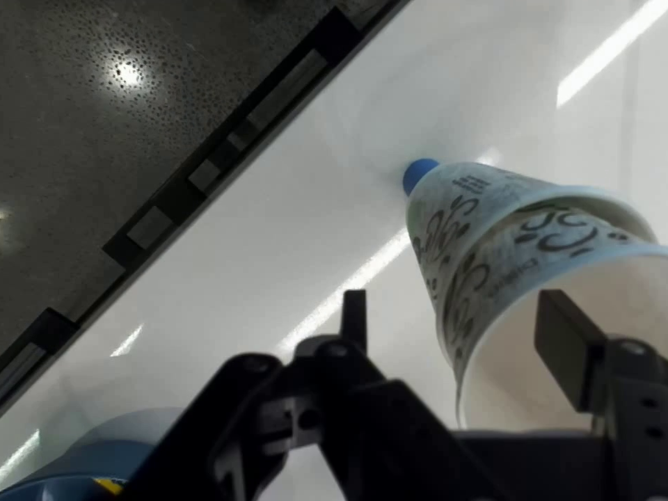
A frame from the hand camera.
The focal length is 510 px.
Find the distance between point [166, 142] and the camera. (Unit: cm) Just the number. 113.8
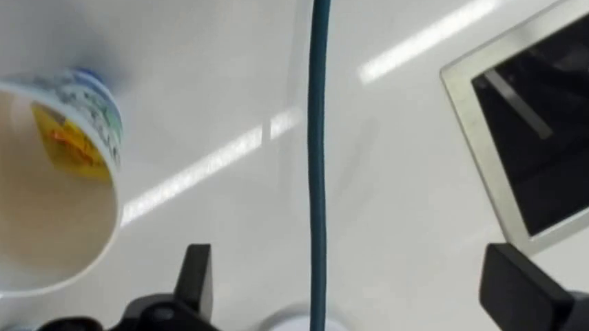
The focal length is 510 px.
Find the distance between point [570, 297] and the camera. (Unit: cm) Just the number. 12.9
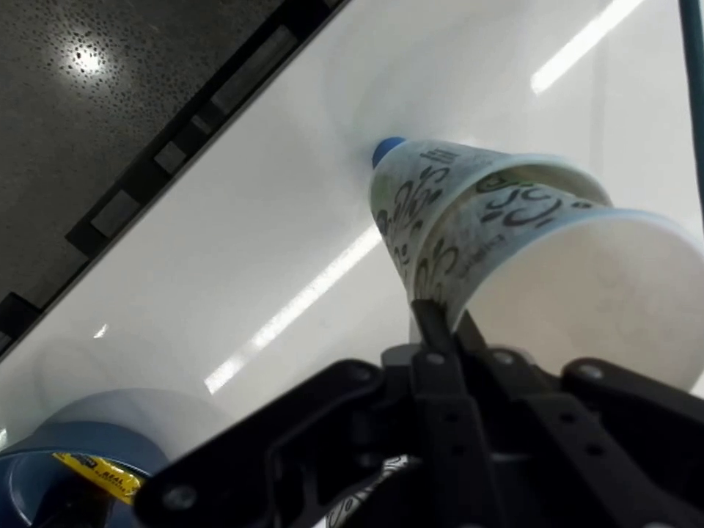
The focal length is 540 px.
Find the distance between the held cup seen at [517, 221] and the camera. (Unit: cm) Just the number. 15.7
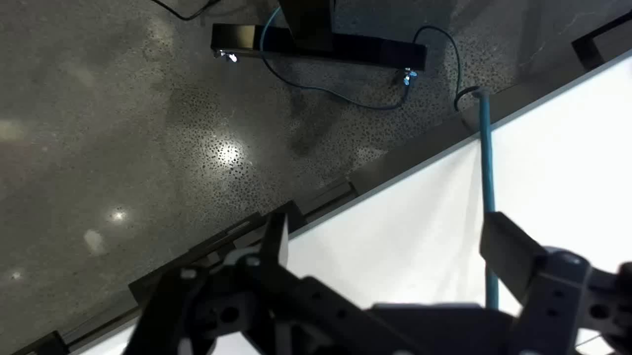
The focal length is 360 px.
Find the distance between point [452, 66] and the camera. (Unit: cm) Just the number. 112.7
